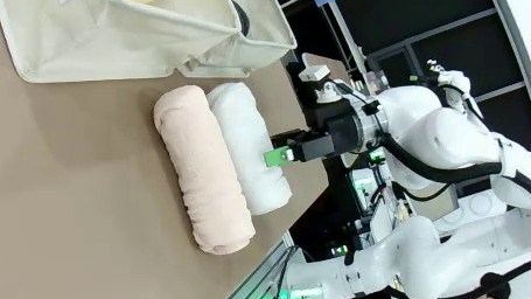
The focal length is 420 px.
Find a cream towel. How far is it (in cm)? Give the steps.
Pixel: (189, 129)
Endpoints: (175, 90), (231, 252)
Span in the image = sqrt((231 - 175)**2 + (252 - 90)**2) = 171 px
True span ~ 21.3 cm
Depth = focal length * true span / span in the image = 420 * 21.3 / 171 = 52.3 cm
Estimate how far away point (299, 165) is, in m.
0.977
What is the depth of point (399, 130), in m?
0.631
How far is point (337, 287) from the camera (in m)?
0.996
